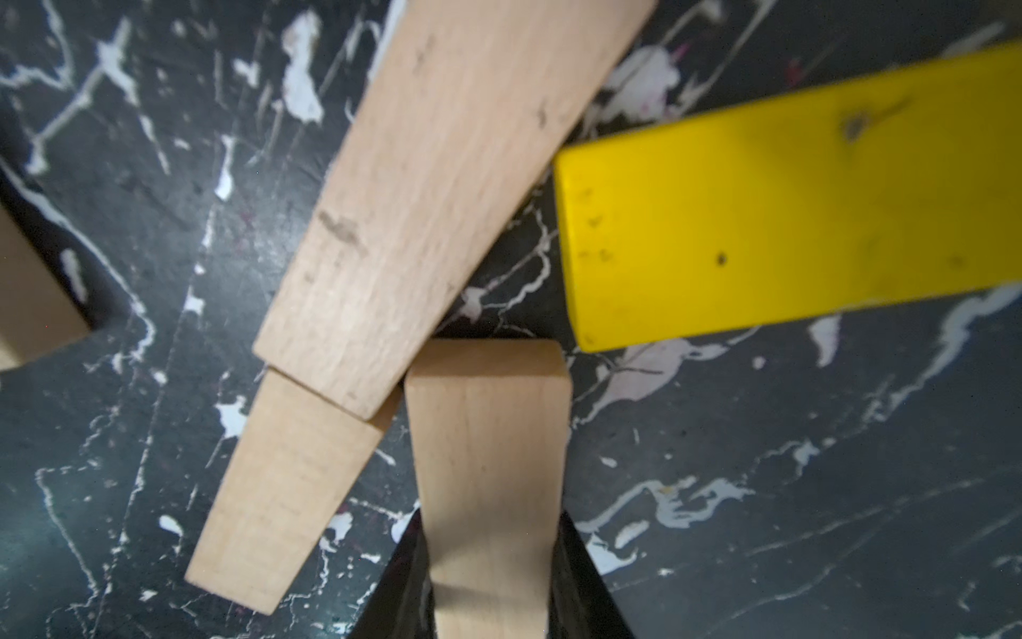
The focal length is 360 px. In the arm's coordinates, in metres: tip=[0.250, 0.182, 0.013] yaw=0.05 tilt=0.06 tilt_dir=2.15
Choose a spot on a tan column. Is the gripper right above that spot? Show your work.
Tan column: pixel (443, 194)
Spot straight below the gripper: (498, 527)
Error right in the image: about -0.008 m
Error up in the image: about 0.080 m
Image right, in the arm's axes = (cos(yaw), sin(yaw)) = (cos(0.05), sin(0.05)) = (0.999, 0.050)
Image up, in the arm's axes = (-sin(yaw), cos(yaw)) = (-0.050, 0.999)
Move = error right * image right + error up * image up = -0.008 * (0.999, 0.050) + 0.080 * (-0.050, 0.999) = (-0.012, 0.080) m
New position = tip + move = (0.250, 0.182) + (-0.012, 0.080) = (0.238, 0.262) m
Length of the move = sqrt((-0.012)^2 + 0.080^2) = 0.081 m
Lined up (within 0.02 m)? 0.081 >= 0.02, so no
